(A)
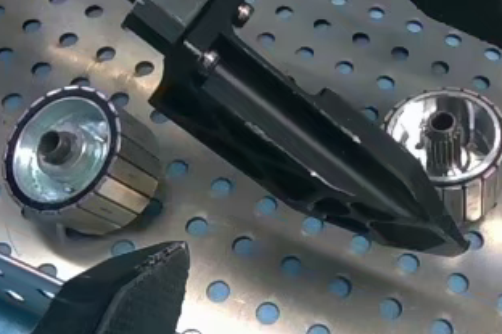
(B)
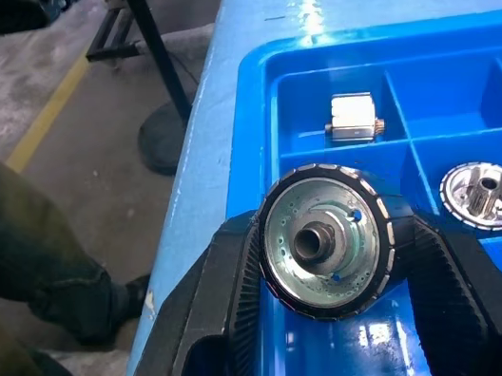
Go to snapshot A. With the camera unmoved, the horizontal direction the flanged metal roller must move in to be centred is right.
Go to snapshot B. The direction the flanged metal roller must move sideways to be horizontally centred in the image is left.
